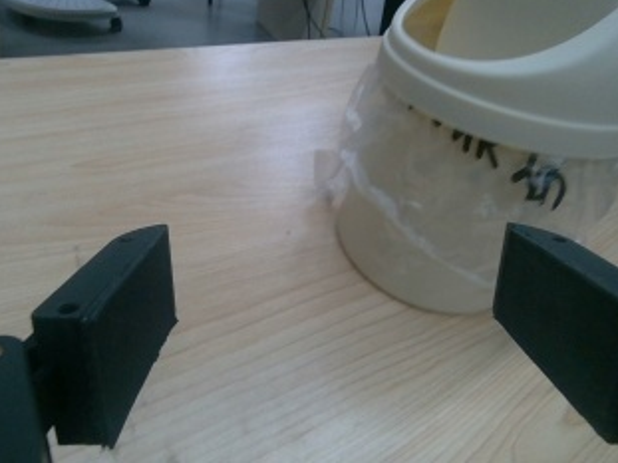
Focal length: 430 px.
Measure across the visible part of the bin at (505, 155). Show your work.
Real span: about 12.8 cm
Opposite edges: (377, 57), (615, 190)
Apparent span = sqrt((615 - 377)^2 + (190 - 57)^2) = 273 px
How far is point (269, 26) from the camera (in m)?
2.075
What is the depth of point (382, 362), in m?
0.235
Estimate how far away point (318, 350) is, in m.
0.234
